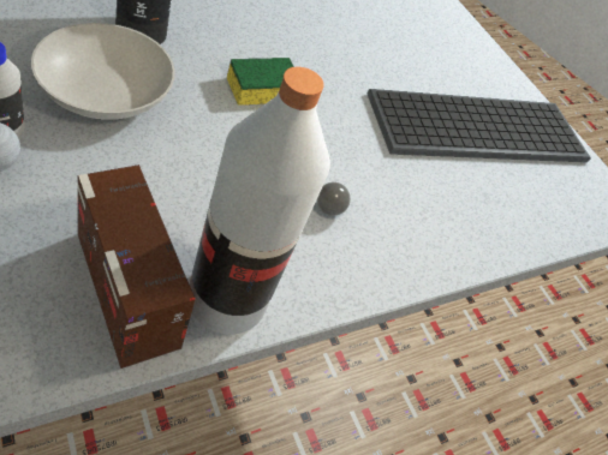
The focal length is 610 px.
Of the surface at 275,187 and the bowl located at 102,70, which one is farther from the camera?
the bowl located at 102,70
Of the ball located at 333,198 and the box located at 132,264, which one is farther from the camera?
the ball
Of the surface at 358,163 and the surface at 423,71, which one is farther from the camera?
the surface at 423,71
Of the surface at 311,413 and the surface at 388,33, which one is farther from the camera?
the surface at 311,413
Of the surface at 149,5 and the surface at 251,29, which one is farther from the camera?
the surface at 251,29
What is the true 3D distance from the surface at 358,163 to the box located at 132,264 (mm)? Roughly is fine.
402 mm
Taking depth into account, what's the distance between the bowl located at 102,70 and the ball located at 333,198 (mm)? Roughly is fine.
368 mm
